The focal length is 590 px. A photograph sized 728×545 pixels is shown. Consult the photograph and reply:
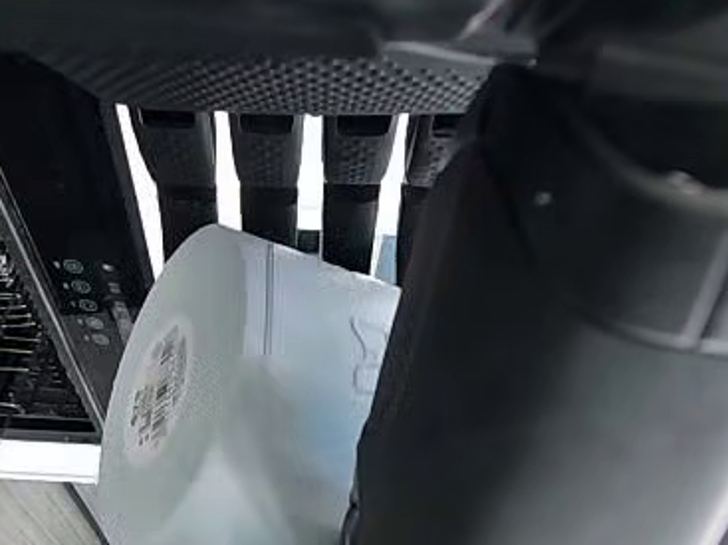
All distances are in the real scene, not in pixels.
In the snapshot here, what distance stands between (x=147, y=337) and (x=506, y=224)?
0.102 metres

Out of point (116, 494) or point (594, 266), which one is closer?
point (594, 266)

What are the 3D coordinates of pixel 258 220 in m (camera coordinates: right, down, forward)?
(-0.027, -0.014, 0.153)

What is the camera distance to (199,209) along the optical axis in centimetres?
14.7

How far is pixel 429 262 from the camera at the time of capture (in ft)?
0.188

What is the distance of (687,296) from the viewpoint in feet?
0.151

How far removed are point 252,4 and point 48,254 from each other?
48.9cm

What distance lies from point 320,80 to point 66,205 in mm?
409

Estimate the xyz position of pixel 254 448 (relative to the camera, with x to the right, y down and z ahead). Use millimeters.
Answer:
(-19, 30, 100)

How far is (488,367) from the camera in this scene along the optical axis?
0.052 meters

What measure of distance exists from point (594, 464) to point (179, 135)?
100 millimetres

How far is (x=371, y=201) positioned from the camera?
0.151 m

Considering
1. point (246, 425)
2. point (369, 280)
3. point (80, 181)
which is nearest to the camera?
point (246, 425)

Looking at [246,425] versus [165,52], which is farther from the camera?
[246,425]

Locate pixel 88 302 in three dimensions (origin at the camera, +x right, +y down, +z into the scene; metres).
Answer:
(-0.250, 0.027, 0.517)

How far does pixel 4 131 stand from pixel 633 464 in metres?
0.429

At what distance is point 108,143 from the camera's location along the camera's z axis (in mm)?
379

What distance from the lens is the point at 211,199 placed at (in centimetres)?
14.7

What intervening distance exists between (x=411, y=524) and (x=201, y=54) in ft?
0.172

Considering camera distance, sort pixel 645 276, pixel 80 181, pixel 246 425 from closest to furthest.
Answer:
pixel 645 276
pixel 246 425
pixel 80 181

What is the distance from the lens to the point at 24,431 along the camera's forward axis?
71.3 cm

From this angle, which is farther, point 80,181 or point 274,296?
point 80,181

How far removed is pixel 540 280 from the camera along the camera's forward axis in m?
0.048
